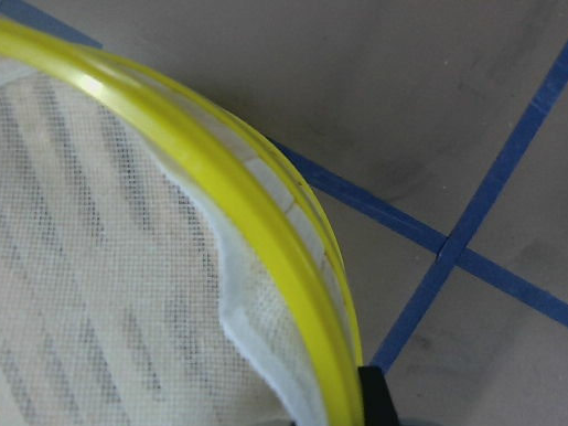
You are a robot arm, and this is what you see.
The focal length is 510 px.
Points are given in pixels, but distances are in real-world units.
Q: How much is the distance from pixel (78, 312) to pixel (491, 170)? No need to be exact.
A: 19 centimetres.
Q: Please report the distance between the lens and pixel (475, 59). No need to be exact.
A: 23 centimetres.
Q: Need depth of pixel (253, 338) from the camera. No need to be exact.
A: 16 centimetres.
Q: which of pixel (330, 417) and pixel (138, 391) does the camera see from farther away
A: Pixel (138, 391).
